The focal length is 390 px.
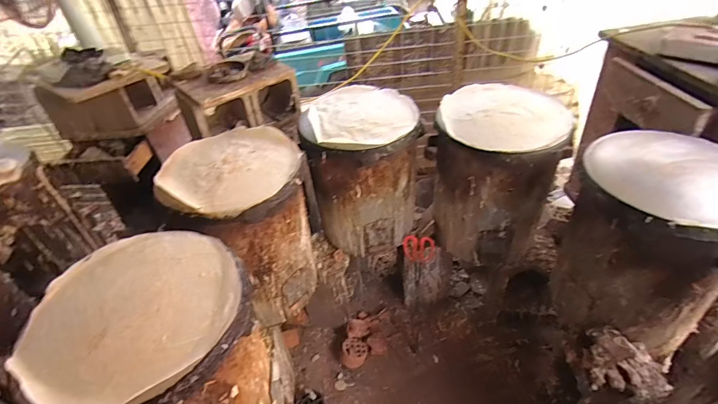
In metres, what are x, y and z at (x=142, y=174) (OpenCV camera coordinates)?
(-0.856, -0.109, 1.525)

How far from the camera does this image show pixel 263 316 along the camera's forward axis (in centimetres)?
115.2

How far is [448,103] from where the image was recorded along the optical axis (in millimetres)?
1178

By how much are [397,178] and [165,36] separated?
4.568 ft

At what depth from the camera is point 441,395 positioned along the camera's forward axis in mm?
1379

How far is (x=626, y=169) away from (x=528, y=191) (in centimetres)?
26.7

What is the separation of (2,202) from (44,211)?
0.117 meters

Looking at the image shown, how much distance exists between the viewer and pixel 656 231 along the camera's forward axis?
80.1 cm

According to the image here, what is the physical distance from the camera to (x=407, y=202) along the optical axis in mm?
1311

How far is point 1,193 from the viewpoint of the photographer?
1081 mm

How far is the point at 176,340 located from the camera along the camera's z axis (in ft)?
2.075

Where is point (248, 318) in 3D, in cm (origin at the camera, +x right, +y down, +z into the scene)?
(-19.9, 21.1, 69.6)

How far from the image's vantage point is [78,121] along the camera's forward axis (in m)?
1.460

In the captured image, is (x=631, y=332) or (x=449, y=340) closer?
(x=631, y=332)

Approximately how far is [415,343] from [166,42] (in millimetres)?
1765

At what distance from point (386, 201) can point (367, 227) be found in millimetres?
117

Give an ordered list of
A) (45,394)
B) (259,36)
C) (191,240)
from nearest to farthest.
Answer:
(45,394) < (191,240) < (259,36)

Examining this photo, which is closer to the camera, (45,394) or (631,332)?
(45,394)

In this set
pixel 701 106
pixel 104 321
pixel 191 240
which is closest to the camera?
pixel 104 321

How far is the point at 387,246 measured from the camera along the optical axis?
1.372 meters

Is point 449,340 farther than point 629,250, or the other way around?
point 449,340

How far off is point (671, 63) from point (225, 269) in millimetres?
1314

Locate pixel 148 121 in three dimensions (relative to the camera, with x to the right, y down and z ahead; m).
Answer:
(-0.830, -0.319, 1.520)
